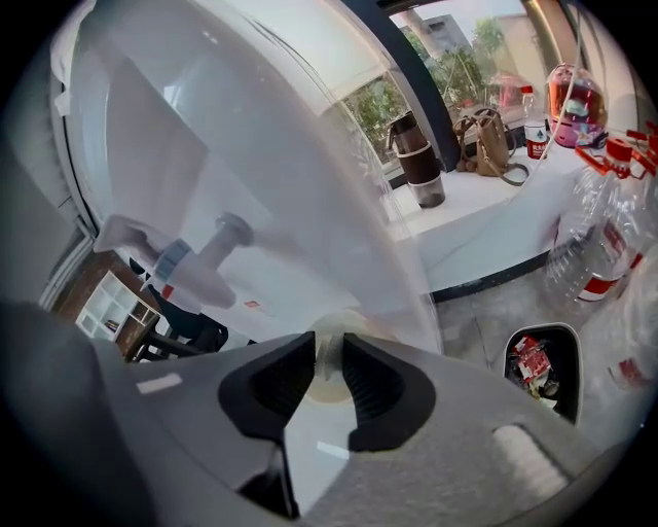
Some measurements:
Depth of the point at (198, 322) from the viewer (cm)?
63.3 cm
Checking: how far is the point at (249, 321) from my camera right now (cm)?
22.3 cm
Depth to the point at (375, 117), please. Give it in cm.
54.0 cm
What is the direct line distance between the point at (410, 125) and the point at (198, 322) (cm)?
112.0 cm
Estimate how far the point at (375, 117) lies from the point at (224, 328) in the physical scene. Give it in cm.
137.4 cm
Find the distance between the point at (381, 128) and the point at (249, 321). Give it in cm.
87.3 cm
